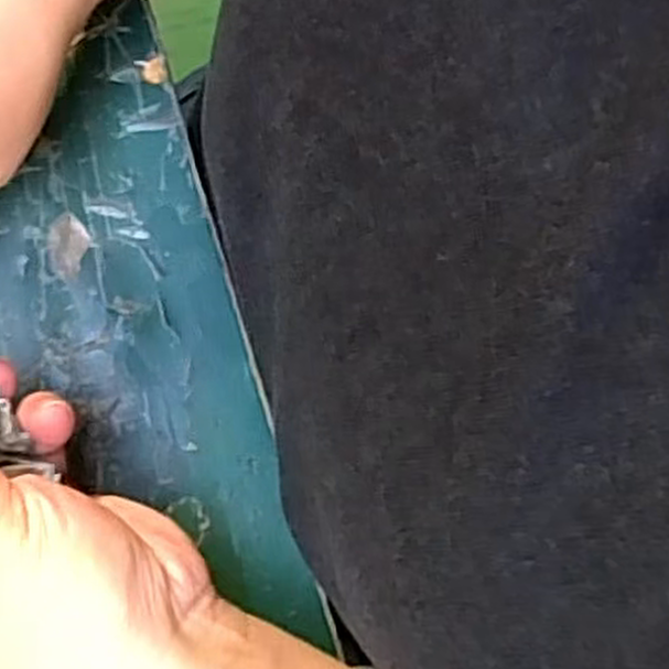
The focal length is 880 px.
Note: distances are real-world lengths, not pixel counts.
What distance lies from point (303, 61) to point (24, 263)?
0.137 metres

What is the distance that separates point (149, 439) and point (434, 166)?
0.152 metres

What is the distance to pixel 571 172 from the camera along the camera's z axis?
154 millimetres

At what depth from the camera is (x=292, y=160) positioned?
19.9cm

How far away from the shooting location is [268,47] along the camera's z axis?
0.196 meters

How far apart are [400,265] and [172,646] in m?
0.100

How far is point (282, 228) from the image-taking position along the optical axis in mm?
209

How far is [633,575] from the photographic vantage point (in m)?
0.153

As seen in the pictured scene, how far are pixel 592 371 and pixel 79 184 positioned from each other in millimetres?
188

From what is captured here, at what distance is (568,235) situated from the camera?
14.9 centimetres

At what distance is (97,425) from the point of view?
28.1 centimetres

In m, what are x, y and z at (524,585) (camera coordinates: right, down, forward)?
(0.029, 0.040, 0.163)

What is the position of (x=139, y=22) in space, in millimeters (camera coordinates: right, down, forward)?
(-68, -109, 290)

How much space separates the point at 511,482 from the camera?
6.34 inches

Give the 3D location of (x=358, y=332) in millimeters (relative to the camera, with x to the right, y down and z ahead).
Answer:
(4, -1, 191)

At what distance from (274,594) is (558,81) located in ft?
0.614

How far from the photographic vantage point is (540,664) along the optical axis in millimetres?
163
